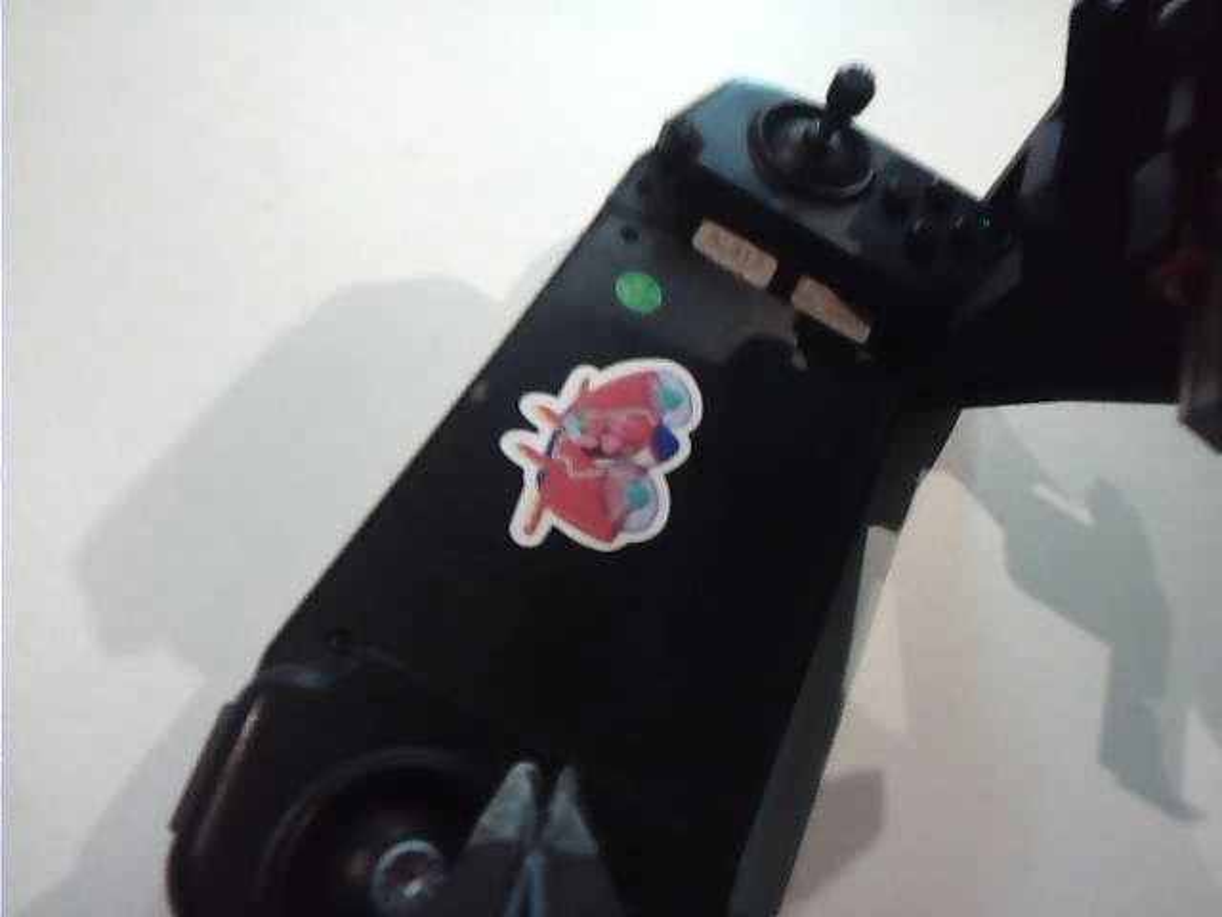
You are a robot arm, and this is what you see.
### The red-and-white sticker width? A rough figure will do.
It measures about 3 cm.

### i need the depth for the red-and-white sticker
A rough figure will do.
16 cm or so.

